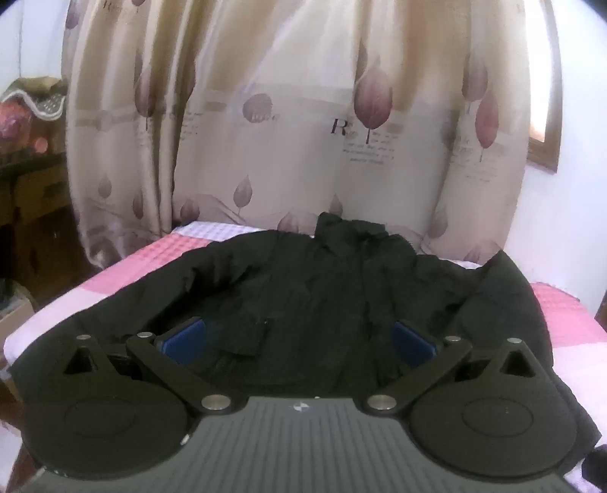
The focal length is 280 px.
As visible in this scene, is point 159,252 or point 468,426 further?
point 159,252

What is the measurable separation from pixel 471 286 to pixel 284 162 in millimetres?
509

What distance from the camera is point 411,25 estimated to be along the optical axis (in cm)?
46.0

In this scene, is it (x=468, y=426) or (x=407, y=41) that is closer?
(x=468, y=426)

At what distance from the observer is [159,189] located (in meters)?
0.684

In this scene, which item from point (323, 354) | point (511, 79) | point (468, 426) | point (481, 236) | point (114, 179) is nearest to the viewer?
point (468, 426)

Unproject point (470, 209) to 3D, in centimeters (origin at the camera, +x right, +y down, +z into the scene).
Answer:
(41.1, -10.9, 61.2)

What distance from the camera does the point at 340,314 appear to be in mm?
383

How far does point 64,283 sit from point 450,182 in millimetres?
1204

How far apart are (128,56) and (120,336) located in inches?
31.73

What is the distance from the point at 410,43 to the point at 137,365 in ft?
2.354

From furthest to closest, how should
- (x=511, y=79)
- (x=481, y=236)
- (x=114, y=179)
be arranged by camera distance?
(x=114, y=179) → (x=481, y=236) → (x=511, y=79)

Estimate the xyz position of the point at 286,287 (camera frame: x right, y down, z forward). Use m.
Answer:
(-0.026, 0.052, 0.438)

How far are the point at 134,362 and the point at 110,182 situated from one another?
3.084 ft

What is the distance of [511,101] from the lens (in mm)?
468

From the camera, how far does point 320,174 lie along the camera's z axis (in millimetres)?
678

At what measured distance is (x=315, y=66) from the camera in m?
0.576

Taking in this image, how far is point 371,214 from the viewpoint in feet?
2.236

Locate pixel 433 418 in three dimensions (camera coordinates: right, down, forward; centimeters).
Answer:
(2.9, 3.7, 5.1)

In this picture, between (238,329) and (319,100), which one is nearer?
(238,329)

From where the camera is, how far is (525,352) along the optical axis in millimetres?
72

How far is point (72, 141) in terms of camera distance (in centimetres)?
60.6

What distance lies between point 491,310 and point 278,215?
0.559m
